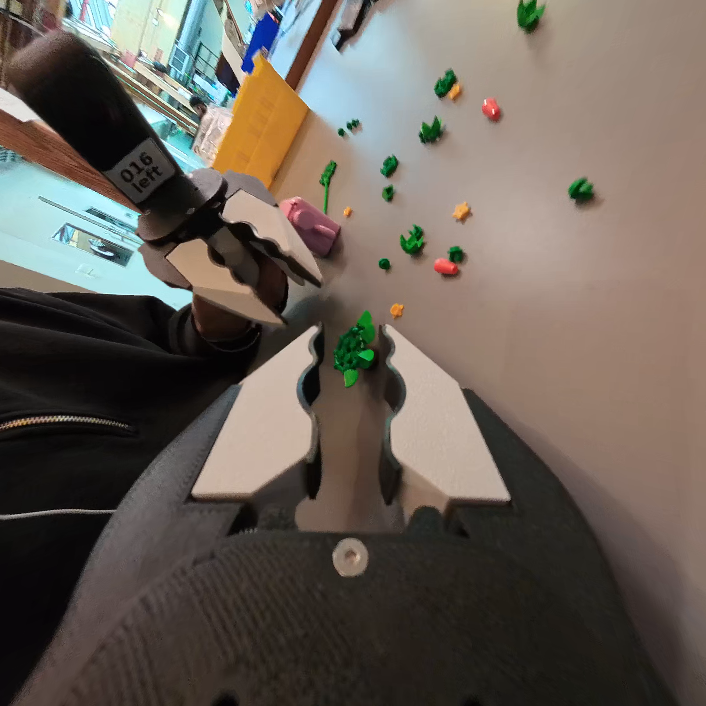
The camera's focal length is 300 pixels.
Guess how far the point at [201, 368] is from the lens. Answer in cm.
Approx. 34.2 cm
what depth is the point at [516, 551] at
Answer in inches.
Approx. 2.1 in
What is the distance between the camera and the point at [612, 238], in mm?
Approx. 107 mm
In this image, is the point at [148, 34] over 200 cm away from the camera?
Yes
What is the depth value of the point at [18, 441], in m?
Approx. 0.219 m
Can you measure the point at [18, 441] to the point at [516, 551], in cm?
Approx. 32.5 cm
